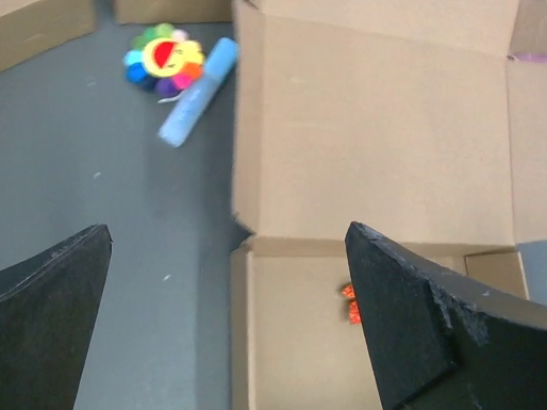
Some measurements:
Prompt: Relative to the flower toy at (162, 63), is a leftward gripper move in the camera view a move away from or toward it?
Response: toward

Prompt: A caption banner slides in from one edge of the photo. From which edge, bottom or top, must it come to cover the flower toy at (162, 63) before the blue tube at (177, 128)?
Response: top

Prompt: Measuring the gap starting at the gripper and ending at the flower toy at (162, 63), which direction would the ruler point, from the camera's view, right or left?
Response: left

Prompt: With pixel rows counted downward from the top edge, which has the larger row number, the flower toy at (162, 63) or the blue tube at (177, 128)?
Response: the blue tube

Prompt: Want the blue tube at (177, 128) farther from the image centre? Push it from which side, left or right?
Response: right

